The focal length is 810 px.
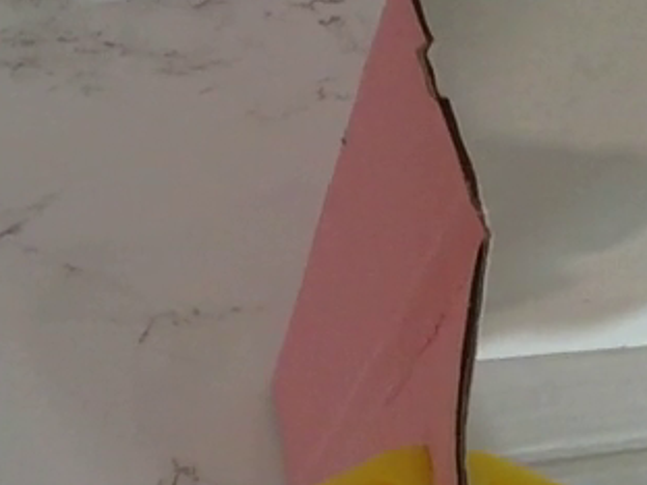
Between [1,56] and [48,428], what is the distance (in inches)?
3.68

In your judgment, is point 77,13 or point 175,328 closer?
point 175,328

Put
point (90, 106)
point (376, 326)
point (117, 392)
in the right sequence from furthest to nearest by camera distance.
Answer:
point (90, 106)
point (117, 392)
point (376, 326)

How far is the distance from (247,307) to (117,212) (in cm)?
3.9

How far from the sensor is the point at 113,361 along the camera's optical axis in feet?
0.62

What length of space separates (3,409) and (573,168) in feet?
0.42

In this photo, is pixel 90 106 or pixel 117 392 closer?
pixel 117 392

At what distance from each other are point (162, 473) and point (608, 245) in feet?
0.36

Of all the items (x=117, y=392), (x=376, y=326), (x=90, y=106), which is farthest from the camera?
(x=90, y=106)

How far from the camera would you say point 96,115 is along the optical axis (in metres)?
0.21

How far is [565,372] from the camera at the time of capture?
0.21 meters

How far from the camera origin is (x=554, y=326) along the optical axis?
19.4 centimetres

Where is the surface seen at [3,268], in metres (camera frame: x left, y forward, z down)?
(0.072, 0.194, 0.006)

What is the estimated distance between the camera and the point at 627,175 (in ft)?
0.47

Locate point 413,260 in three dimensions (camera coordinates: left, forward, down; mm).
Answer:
(-11, 95, 2)

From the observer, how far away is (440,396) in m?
0.09

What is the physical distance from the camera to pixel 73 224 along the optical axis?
0.20 meters

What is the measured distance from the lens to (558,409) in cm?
20.2

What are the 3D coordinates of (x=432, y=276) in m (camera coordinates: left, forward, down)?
(-0.012, 0.090, 0.004)

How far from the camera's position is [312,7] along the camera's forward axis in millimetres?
236

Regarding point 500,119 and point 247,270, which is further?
point 247,270

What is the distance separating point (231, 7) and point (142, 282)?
8.3 centimetres

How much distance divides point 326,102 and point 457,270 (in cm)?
14.9
